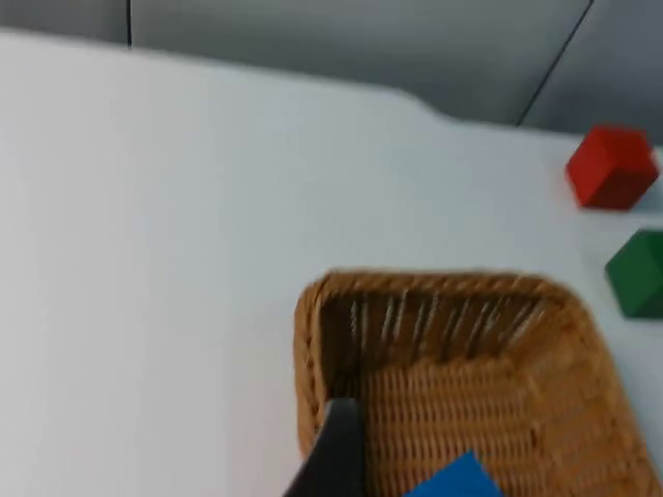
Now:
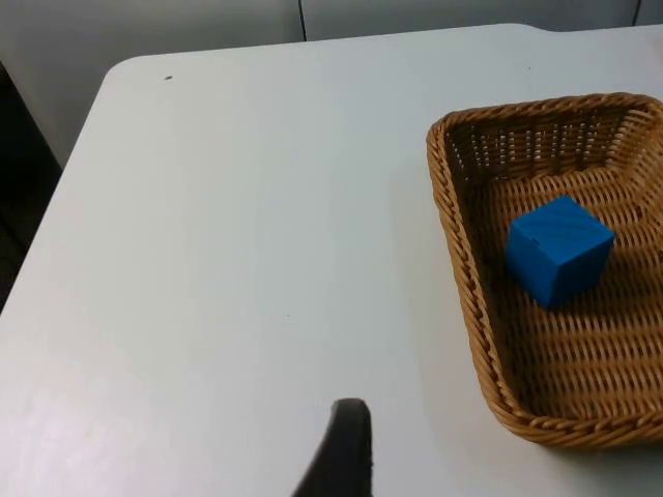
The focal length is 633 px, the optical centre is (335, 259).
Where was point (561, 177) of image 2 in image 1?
[448, 369]
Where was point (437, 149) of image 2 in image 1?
[308, 339]
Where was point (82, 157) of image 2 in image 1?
out of view
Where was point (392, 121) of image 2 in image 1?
[237, 230]
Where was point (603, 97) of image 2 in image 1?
[516, 281]
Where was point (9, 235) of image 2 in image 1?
out of view
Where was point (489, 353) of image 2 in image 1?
out of view
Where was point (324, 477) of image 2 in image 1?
on the gripper
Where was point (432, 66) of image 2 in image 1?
[295, 151]
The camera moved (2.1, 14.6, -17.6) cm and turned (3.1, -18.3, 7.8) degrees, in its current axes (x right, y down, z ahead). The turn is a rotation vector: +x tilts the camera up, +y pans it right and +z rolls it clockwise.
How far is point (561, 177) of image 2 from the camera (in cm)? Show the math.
In image 1: (448, 369)
Lens distortion: small
Corrected for the turn = (448, 369) rotated by (-3.1, 18.3, -7.8) degrees = (699, 387)
Disparity in y = 387 - 177 = 210 px
Pixels from centre = 387 - 259 = 128 px
Depth = (focal length * move down - pixels from centre * move ahead) / disparity = (633 * 14.6 - 128 * (-17.6)) / 210 = (9241.8 - (-2252.8)) / 210 = 11494.6 / 210 = 54.7 cm
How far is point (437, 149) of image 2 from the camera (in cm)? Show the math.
In image 1: (308, 339)
Lens distortion: small
Corrected for the turn = (308, 339) rotated by (-3.1, 18.3, -7.8) degrees = (529, 367)
Disparity in y = 367 - 149 = 218 px
Pixels from centre = 367 - 259 = 108 px
Depth = (focal length * move down - pixels from centre * move ahead) / disparity = (633 * 14.6 - 108 * (-17.6)) / 218 = (9241.8 - (-1900.8)) / 218 = 11142.6 / 218 = 51.1 cm
